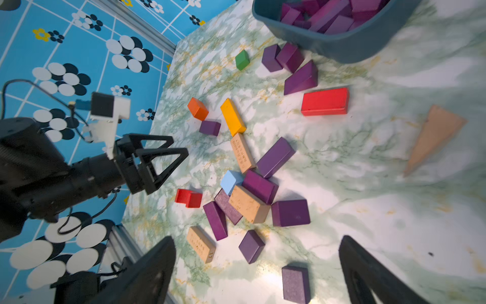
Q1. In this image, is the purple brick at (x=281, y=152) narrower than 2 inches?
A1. Yep

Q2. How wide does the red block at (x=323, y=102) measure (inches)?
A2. 1.3 inches

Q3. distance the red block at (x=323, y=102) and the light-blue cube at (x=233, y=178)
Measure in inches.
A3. 6.7 inches

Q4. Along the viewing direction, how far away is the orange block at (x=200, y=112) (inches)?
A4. 16.0 inches

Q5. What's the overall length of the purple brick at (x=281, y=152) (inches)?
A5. 2.4 inches

